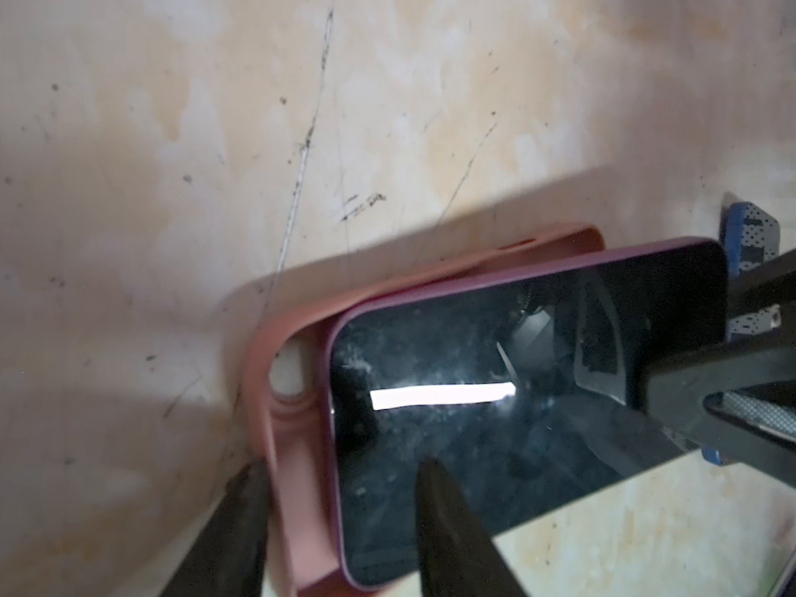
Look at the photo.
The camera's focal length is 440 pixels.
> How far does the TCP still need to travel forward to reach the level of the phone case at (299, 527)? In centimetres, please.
The phone case at (299, 527): 0.5 centimetres.
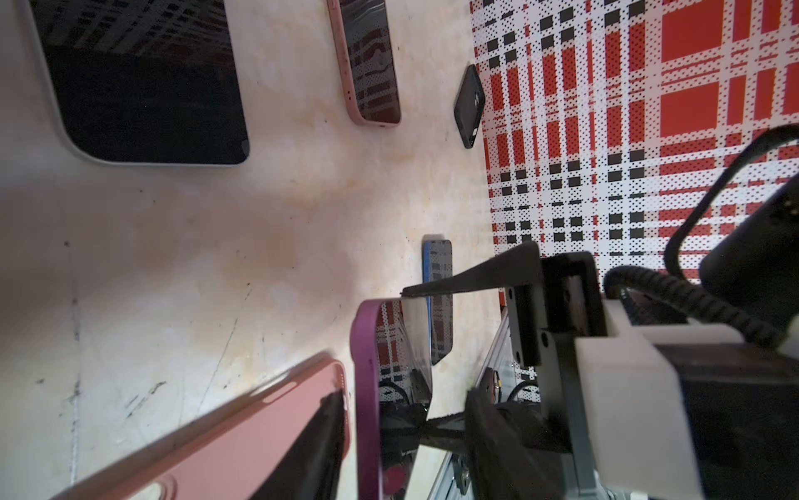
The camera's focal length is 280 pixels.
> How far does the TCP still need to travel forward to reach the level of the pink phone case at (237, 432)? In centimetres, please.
The pink phone case at (237, 432): 3.7 centimetres.
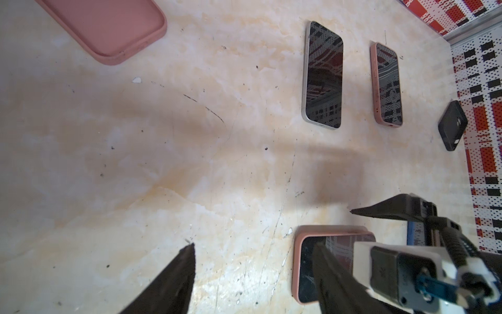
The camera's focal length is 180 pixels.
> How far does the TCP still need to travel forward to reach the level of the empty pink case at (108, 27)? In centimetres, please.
The empty pink case at (108, 27): 12.7 centimetres.
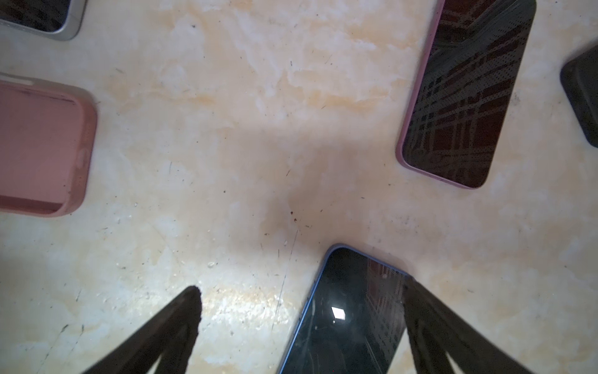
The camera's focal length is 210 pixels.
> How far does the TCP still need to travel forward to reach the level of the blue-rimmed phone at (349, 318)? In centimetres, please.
The blue-rimmed phone at (349, 318): 2.7 centimetres.
